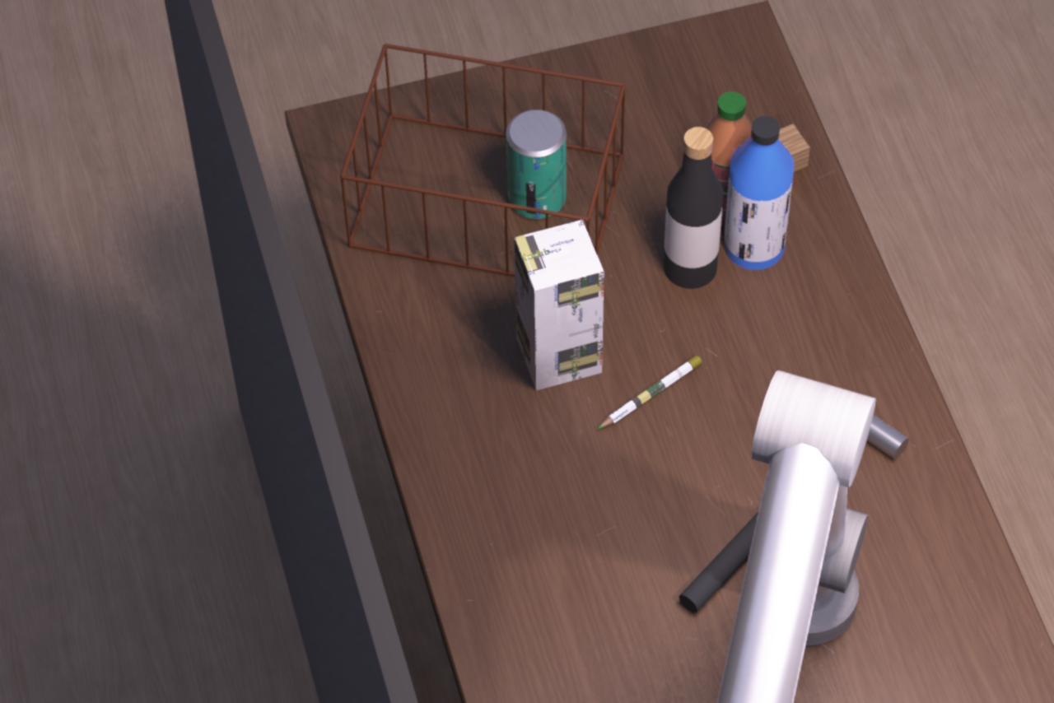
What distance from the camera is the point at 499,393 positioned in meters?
2.962

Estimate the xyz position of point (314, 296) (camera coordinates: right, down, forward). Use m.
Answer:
(-0.293, -0.075, 3.776)

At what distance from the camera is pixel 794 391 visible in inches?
92.61

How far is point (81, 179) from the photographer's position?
389.3cm

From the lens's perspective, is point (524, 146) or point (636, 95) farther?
point (636, 95)

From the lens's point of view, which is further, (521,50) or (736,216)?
(521,50)

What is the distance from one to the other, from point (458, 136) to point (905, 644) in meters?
0.808

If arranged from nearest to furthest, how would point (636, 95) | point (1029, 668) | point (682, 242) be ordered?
point (1029, 668)
point (682, 242)
point (636, 95)

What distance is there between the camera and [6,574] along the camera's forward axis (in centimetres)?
353.8

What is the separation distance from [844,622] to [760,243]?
1.519 ft

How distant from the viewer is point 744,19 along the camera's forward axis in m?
3.252

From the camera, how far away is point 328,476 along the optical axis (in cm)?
222.8

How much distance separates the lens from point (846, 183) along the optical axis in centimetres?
311.4

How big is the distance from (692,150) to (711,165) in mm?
154

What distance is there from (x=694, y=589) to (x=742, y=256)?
0.428m

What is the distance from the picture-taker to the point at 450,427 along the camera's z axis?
115.68 inches

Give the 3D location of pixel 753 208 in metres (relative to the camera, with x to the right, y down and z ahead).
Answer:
(0.245, -0.154, 2.956)
